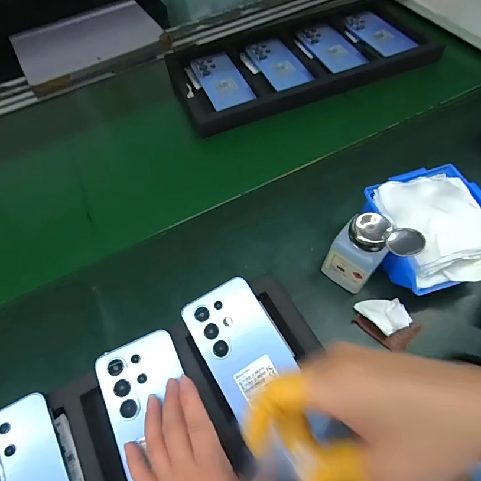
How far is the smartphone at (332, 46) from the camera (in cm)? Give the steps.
Edges: (297, 32), (367, 62)
Real size parallel to the image plane: about 15.2 cm
Size in the image = sqrt((367 - 297)^2 + (62 - 32)^2) = 76 px
Focal length: about 340 px
Distance = focal length * real size / size in the image = 340 * 15.2 / 76 = 68.0 cm
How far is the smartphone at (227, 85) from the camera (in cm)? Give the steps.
Edges: (208, 56), (237, 105)
Real size parallel to the image plane: about 10.7 cm
Size in the image = sqrt((237 - 208)^2 + (105 - 56)^2) = 57 px
Distance = focal length * real size / size in the image = 340 * 10.7 / 57 = 63.8 cm
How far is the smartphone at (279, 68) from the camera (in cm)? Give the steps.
Edges: (245, 48), (313, 79)
Real size parallel to the image plane: about 14.3 cm
Size in the image = sqrt((313 - 245)^2 + (79 - 48)^2) = 75 px
Distance = focal length * real size / size in the image = 340 * 14.3 / 75 = 64.8 cm
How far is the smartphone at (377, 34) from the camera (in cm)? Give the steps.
Edges: (350, 15), (403, 52)
Real size parallel to the image plane: about 13.1 cm
Size in the image = sqrt((403 - 350)^2 + (52 - 15)^2) = 65 px
Distance = focal length * real size / size in the image = 340 * 13.1 / 65 = 68.5 cm
